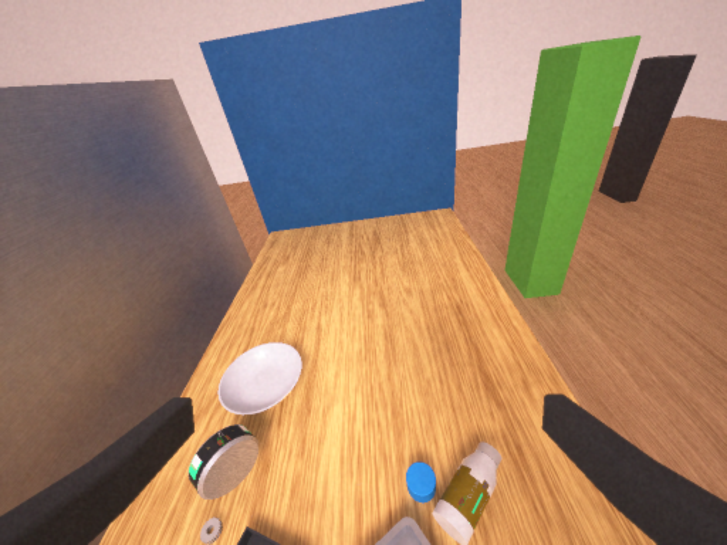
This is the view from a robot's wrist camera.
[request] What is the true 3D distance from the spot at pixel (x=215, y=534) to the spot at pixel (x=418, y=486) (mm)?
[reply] 259mm
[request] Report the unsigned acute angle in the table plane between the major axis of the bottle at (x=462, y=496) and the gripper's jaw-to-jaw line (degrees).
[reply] 47°
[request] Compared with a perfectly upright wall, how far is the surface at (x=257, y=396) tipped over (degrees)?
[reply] 88°
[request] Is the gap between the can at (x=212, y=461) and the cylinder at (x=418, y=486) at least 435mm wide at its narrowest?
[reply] No
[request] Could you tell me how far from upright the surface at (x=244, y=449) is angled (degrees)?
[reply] 0°
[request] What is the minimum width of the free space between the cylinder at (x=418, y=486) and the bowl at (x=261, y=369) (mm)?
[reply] 217mm
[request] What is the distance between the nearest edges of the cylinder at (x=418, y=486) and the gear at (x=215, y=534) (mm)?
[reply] 241mm
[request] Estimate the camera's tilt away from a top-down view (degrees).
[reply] 55°
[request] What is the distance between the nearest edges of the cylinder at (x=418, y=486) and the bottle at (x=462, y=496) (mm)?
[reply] 11mm
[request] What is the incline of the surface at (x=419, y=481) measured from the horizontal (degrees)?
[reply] 0°
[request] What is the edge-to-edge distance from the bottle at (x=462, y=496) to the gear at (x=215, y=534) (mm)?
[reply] 265mm
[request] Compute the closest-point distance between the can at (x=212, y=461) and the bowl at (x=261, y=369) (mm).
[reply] 29mm
